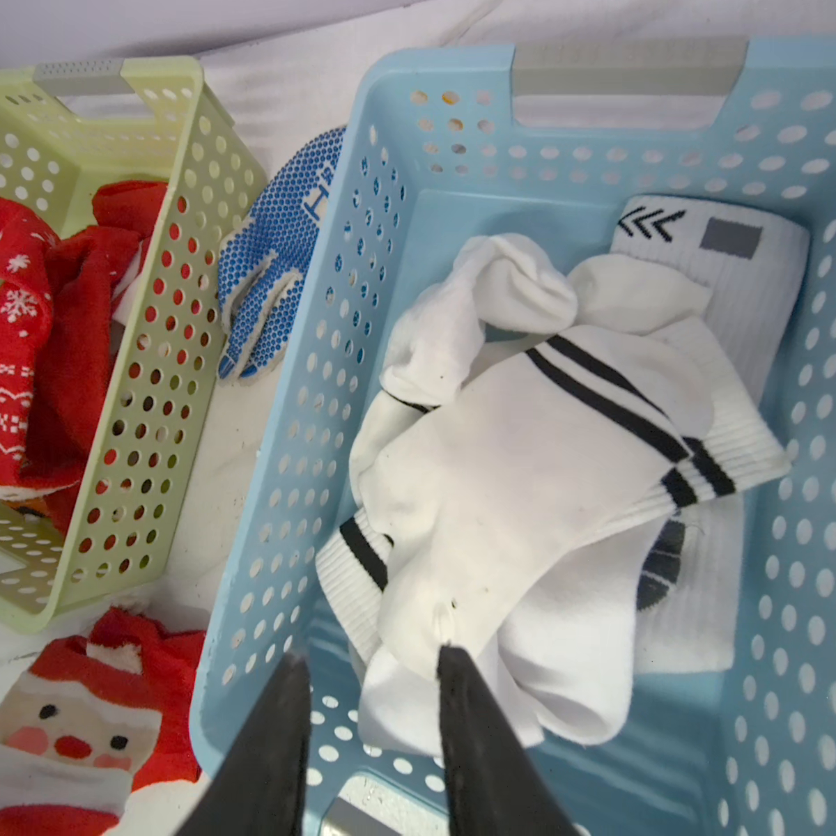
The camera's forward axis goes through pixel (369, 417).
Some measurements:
Question: How is the blue dotted glove positioned relative to the gripper's fingertips? Answer with x, y, z in cm, where the camera axes are x forward, y left, z up.
Answer: (21.0, 6.6, 14.6)

